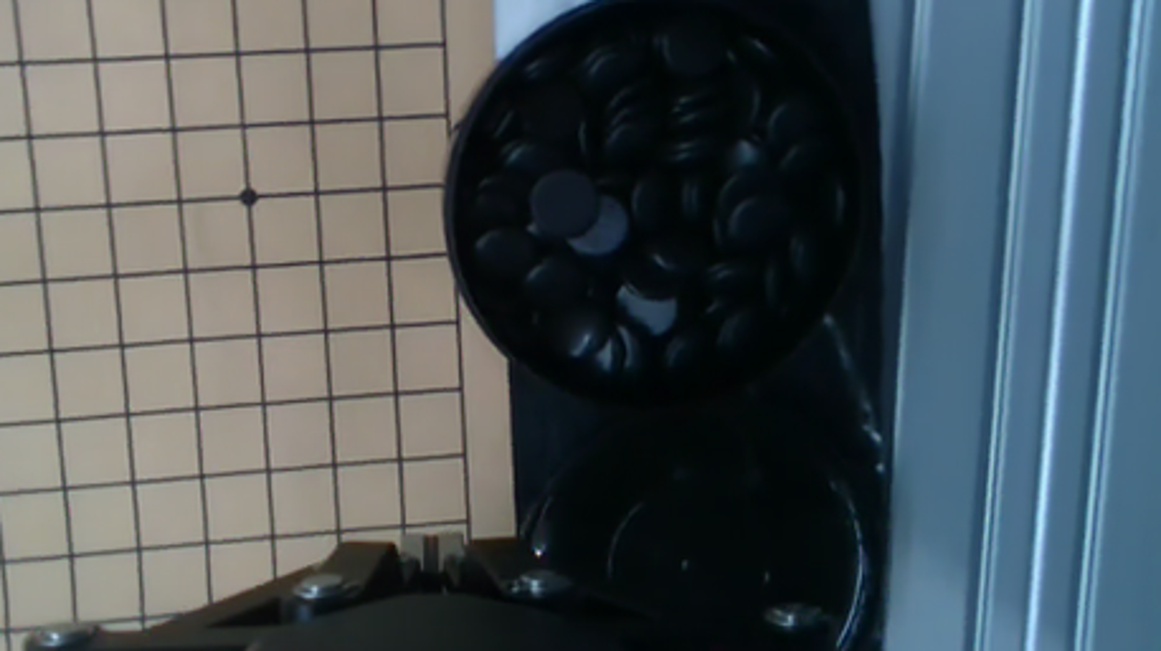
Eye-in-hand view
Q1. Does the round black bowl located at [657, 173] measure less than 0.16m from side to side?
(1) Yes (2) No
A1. 1

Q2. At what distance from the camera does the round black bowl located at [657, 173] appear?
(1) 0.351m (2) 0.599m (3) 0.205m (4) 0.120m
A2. 1

